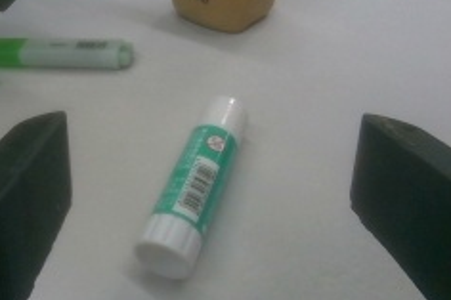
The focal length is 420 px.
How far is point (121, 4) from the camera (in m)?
0.387
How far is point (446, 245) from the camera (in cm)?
7.2
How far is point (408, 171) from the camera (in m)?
0.081
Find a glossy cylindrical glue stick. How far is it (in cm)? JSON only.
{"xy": [195, 184], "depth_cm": 18.1}
